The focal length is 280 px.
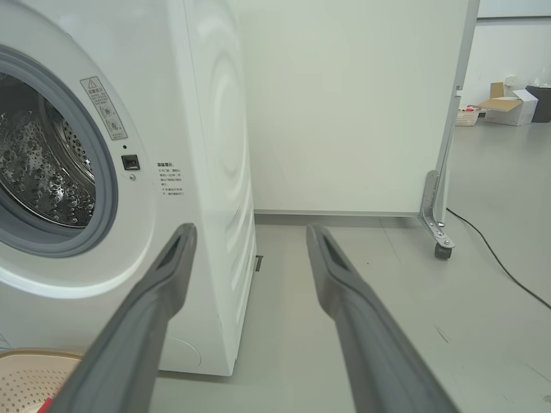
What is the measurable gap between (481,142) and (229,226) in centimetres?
230.6

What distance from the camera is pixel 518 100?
9.005ft

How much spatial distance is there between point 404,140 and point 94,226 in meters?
0.875

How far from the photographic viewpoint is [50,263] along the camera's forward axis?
1.433ft

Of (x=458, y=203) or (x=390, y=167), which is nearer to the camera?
(x=390, y=167)

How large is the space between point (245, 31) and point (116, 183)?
0.658 m

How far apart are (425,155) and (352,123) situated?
24.8 centimetres

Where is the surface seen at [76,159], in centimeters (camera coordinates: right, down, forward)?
(-53.2, -12.8, 69.5)

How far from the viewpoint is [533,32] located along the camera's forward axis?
2.907m

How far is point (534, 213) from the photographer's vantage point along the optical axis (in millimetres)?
1140

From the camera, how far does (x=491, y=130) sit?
2529 mm

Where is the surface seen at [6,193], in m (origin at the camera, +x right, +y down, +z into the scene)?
(-0.509, -0.029, 0.466)

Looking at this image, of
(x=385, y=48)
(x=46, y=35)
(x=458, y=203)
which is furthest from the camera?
(x=458, y=203)

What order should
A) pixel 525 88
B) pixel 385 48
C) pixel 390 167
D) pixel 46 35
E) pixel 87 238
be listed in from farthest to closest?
1. pixel 525 88
2. pixel 390 167
3. pixel 385 48
4. pixel 87 238
5. pixel 46 35

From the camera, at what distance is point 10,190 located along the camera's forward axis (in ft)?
1.577

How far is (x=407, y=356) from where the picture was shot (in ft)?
0.214

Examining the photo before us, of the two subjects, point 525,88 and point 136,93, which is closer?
point 136,93

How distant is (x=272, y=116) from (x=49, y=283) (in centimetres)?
74.0

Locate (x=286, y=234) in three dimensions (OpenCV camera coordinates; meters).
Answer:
(0.032, 0.106, 1.050)

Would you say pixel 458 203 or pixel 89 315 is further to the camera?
pixel 458 203

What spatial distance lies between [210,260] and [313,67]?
684mm

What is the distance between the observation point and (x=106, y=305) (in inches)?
17.49

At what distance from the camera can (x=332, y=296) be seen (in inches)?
3.56
